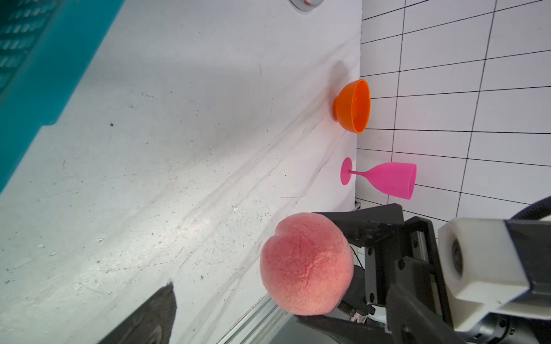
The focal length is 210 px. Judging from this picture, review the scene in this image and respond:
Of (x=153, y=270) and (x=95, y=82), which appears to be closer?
(x=95, y=82)

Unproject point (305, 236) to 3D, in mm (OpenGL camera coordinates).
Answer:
(21, -43, -148)

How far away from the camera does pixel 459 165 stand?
51.9 cm

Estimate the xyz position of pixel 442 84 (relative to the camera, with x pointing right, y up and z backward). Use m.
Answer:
(0.394, 0.194, -0.503)

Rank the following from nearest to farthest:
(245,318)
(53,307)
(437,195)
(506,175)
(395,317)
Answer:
(395,317) → (53,307) → (245,318) → (506,175) → (437,195)

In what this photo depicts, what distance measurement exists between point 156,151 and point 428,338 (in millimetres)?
250

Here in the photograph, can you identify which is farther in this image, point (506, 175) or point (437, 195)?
point (437, 195)

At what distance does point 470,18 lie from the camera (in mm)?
448

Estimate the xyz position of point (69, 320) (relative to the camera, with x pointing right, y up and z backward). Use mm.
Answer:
(-188, -127, -193)

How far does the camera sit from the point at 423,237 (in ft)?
0.595

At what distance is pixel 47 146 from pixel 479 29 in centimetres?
71.2

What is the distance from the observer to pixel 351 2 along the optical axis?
0.500 m

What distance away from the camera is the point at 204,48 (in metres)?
0.254

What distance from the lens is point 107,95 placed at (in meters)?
0.193

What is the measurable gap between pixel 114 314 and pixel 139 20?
0.908 ft

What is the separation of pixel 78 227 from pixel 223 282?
20.0 centimetres

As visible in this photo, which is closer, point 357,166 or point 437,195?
point 437,195

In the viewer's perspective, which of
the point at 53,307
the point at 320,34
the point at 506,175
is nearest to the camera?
the point at 53,307

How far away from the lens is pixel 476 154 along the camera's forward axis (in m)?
0.494

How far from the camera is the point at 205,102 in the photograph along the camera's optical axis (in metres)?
0.265

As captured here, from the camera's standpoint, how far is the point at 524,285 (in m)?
0.087

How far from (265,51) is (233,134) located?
0.132 m

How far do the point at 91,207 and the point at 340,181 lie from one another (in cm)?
53.3
